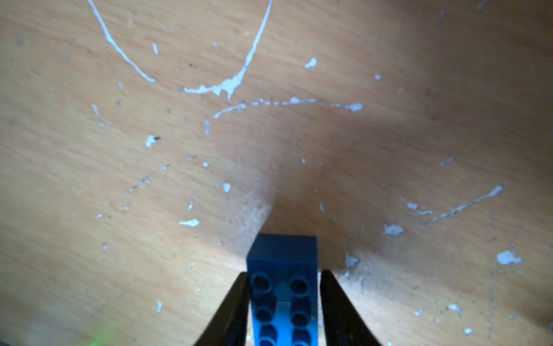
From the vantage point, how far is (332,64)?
78 millimetres

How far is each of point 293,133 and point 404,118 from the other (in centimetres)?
4.5

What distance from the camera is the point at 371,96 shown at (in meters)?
0.078

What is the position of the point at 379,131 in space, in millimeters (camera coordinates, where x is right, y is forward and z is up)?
(42, 81, 15)

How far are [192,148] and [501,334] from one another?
17.3 cm

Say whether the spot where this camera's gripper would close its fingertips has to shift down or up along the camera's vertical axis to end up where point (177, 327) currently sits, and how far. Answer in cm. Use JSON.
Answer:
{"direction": "down", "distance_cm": 4.4}

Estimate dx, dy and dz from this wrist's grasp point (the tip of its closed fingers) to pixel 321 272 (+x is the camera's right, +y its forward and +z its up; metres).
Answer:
(0.020, 0.000, 0.004)

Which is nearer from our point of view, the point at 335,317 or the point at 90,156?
the point at 335,317

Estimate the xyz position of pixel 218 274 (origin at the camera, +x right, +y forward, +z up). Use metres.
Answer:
(-0.035, 0.111, -0.055)

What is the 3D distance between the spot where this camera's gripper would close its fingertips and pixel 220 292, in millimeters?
43

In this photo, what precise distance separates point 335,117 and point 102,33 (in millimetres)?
111

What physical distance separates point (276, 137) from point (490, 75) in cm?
8.3

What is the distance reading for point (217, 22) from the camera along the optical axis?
80mm

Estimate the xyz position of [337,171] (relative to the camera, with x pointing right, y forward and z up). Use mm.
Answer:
(26, 87, 0)

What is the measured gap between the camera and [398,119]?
7.9 cm

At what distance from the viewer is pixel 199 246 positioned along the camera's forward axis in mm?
108

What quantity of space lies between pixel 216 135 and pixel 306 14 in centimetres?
5.9

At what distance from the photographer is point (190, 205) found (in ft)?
0.336

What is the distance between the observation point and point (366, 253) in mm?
94

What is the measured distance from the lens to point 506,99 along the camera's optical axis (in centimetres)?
7.2

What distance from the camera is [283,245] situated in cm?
9.1

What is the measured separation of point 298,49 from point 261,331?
11.4 centimetres

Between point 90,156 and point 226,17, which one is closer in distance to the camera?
point 226,17

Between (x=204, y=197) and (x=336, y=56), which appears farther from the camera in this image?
(x=204, y=197)

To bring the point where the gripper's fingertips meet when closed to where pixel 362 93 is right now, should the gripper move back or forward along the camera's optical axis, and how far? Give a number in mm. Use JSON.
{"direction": "back", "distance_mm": 17}
